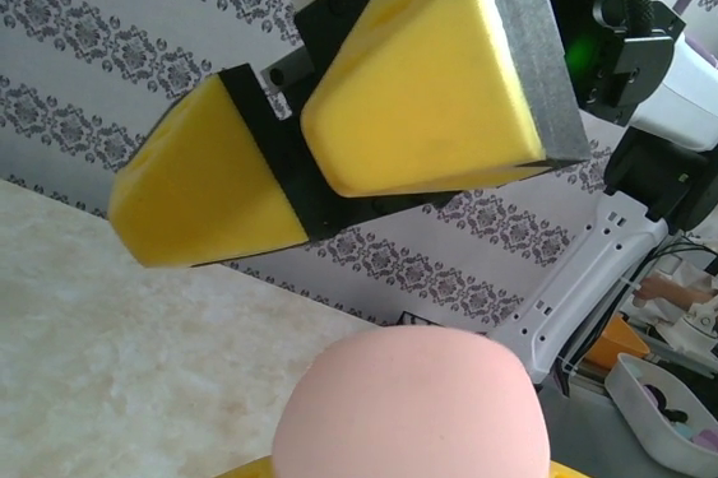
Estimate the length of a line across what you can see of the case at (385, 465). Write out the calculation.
Real size ~ 4.0 cm
Endpoints: (274, 472), (549, 457)
Size in the image = sqrt((549 - 274)**2 + (472 - 457)**2) = 275 px
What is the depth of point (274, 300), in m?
0.702
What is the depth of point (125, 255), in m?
0.633
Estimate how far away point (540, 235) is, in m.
0.789
